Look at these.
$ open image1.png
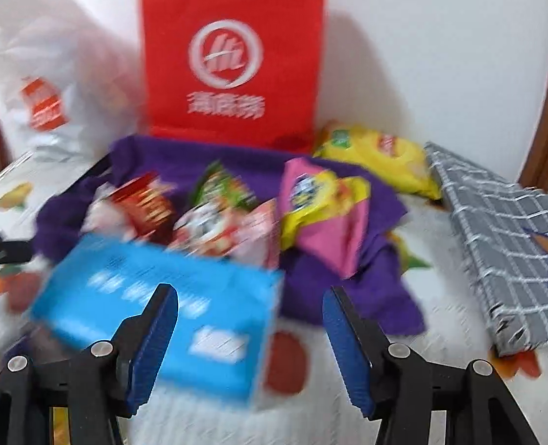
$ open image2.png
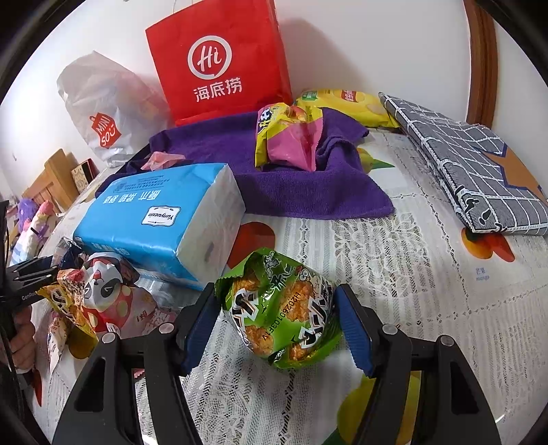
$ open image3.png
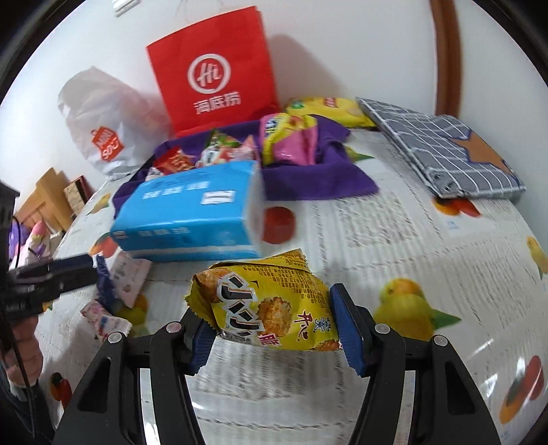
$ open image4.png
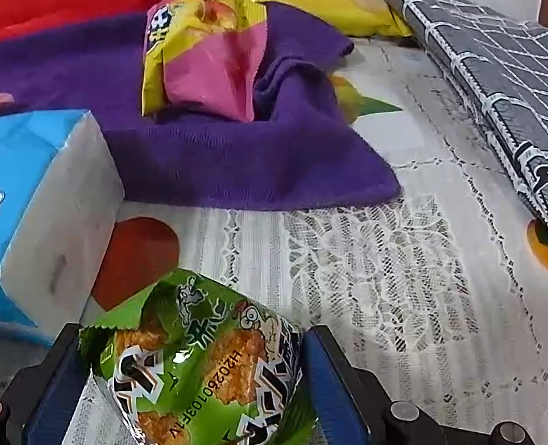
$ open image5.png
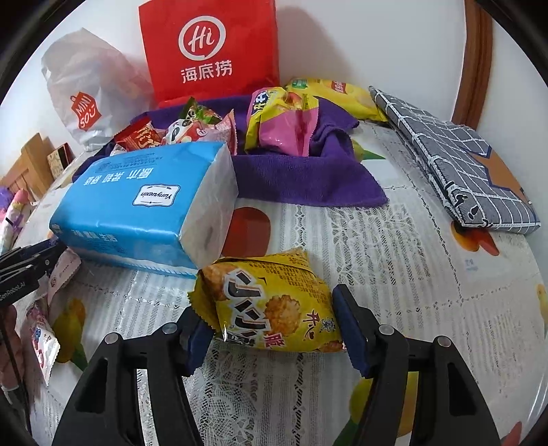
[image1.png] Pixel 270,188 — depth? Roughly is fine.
36 cm
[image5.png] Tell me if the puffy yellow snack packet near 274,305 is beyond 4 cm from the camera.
yes
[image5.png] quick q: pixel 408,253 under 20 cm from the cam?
yes
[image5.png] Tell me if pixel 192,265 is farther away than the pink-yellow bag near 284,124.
no
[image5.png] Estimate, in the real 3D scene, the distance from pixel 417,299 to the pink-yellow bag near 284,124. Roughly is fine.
19 cm
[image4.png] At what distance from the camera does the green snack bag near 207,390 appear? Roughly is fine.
9 cm
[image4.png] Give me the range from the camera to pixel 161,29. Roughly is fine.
21 cm
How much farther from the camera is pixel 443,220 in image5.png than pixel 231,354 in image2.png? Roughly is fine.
4 cm
